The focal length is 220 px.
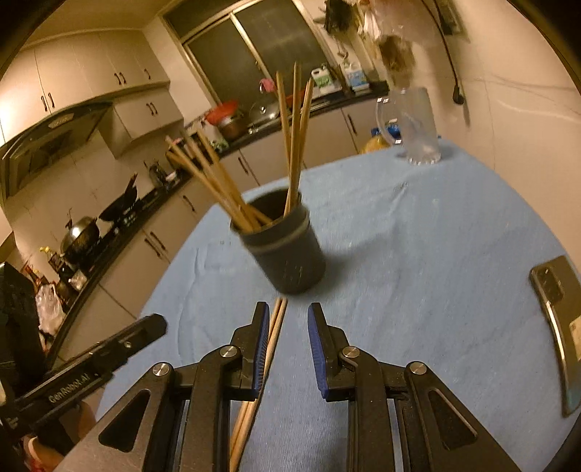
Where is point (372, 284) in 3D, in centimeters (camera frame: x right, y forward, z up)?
(9.1, 22.2, -3.6)

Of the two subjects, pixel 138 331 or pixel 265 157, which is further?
pixel 265 157

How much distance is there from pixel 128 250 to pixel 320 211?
3.214 ft

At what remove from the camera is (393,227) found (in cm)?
26.9

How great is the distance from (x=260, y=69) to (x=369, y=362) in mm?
2140

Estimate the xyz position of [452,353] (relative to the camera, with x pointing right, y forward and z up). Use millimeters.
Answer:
(136, 129, -83)

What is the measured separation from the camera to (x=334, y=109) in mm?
1131

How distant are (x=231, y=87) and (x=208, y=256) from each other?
1925mm

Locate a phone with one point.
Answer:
(555, 326)

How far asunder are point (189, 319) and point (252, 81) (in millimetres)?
2023

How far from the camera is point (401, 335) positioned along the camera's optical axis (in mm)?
167

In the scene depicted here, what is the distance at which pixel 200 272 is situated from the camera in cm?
39.0

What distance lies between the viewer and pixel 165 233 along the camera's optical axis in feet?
3.722

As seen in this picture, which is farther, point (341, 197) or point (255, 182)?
point (255, 182)

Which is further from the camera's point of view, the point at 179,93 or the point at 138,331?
the point at 179,93

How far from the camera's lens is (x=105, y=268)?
2.463ft

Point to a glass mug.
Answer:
(417, 127)

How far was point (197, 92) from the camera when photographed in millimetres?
1549

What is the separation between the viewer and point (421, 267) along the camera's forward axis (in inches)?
8.12
